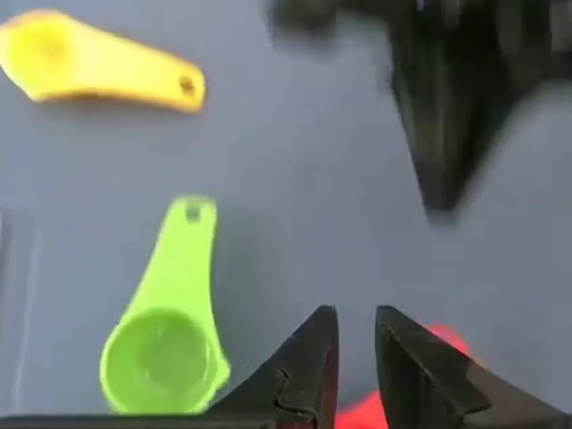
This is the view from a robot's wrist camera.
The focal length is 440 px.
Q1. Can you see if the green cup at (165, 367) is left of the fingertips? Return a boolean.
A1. true

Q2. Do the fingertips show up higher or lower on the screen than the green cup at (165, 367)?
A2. higher

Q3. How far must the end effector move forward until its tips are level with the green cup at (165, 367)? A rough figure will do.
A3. 12 cm

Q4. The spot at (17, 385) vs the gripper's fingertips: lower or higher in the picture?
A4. lower

